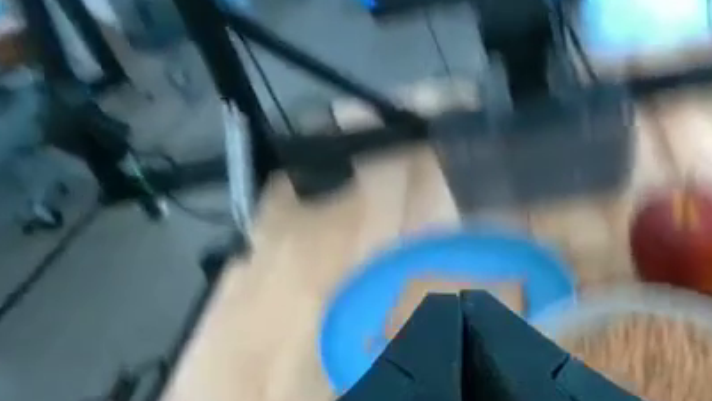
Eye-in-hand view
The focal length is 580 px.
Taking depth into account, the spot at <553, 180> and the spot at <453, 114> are 134 mm apart.
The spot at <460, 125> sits 601 mm from the camera.
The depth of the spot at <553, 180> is 557 mm.
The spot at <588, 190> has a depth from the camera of 562 mm.
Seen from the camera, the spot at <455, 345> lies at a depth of 79 mm.
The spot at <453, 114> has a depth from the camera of 627 mm.
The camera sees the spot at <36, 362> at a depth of 2080 mm.
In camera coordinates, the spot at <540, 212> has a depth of 567 mm.
